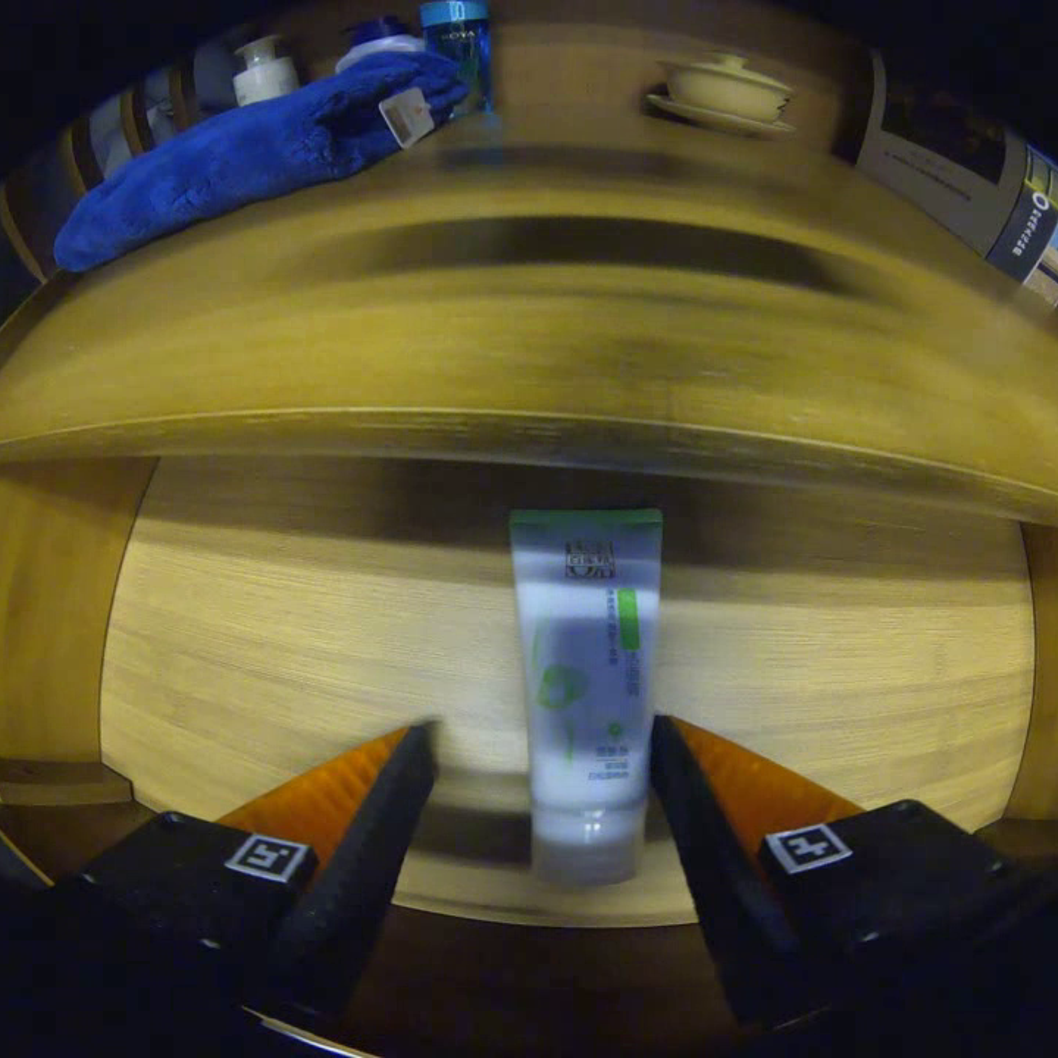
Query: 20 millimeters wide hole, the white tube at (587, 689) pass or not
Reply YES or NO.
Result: NO.
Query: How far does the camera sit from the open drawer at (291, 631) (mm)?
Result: 165 millimeters.
